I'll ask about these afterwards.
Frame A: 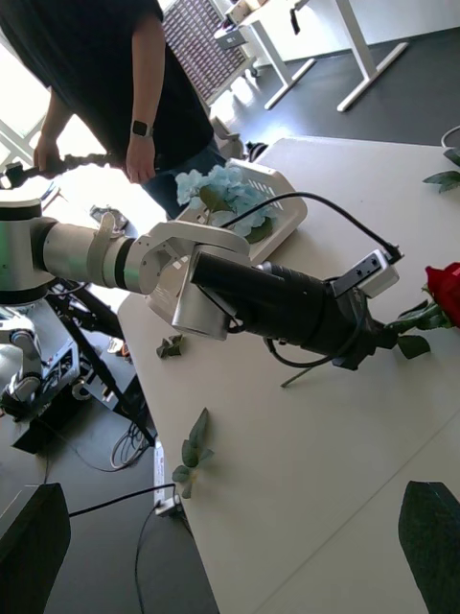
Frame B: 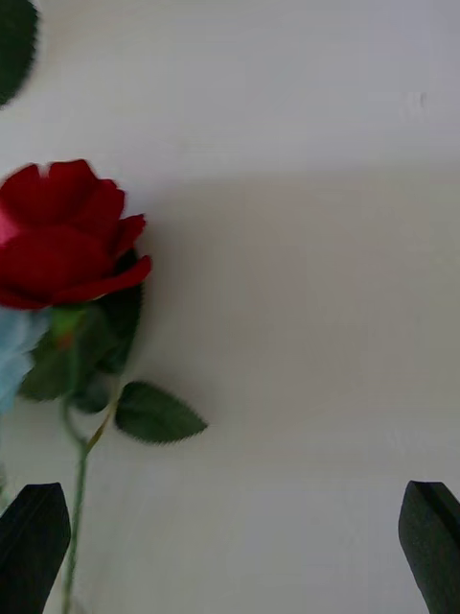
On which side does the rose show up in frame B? Left.
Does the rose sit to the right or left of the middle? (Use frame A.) Right.
